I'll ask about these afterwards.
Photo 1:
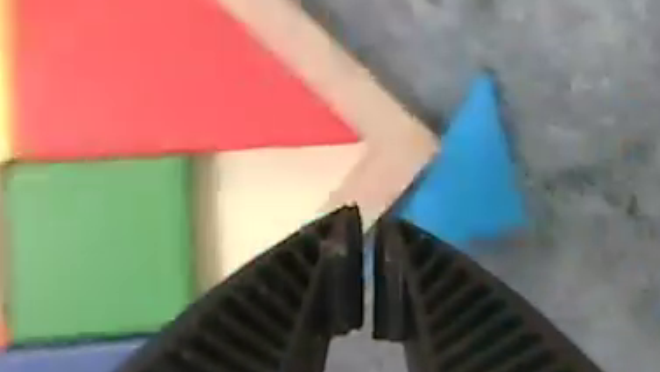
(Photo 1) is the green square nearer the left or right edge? Left
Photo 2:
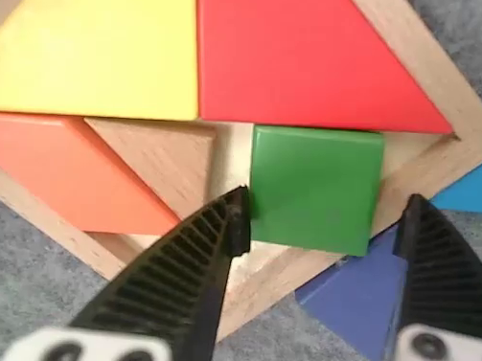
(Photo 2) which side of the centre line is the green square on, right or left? Right
